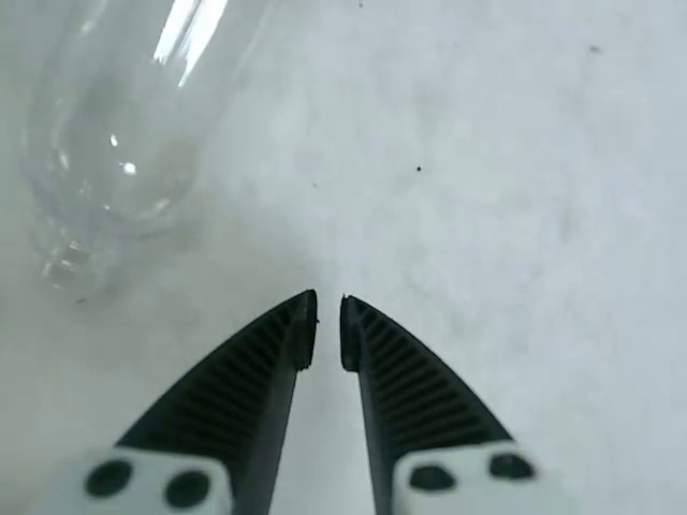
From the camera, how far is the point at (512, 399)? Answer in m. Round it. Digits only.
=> 0.15
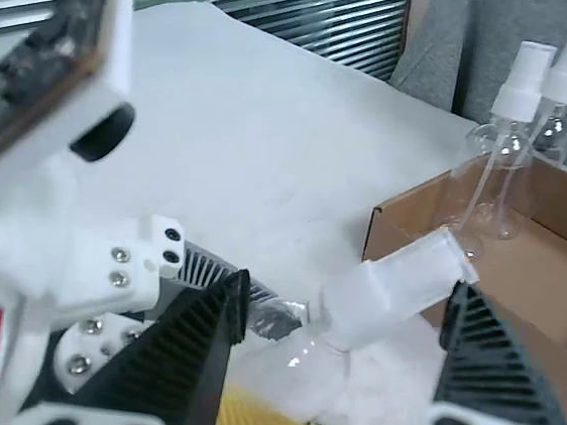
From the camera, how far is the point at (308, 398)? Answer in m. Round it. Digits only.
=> 0.14
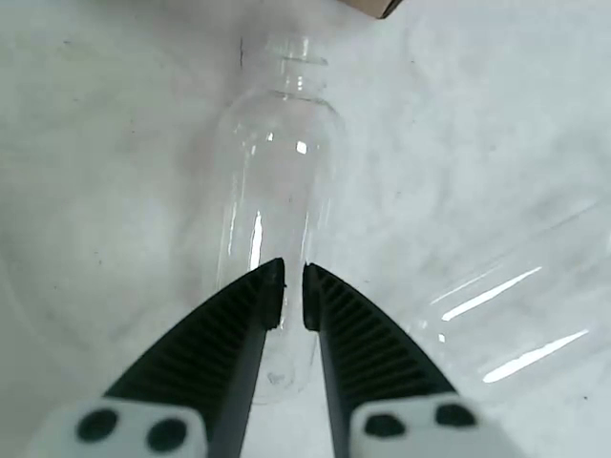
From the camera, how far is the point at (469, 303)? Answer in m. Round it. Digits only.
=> 0.17
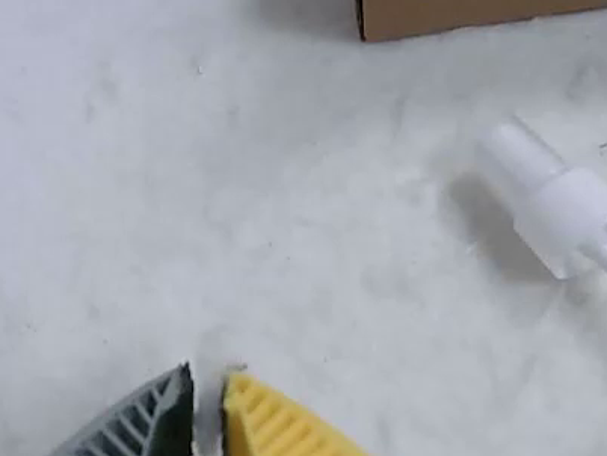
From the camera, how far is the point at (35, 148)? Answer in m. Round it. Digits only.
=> 0.23
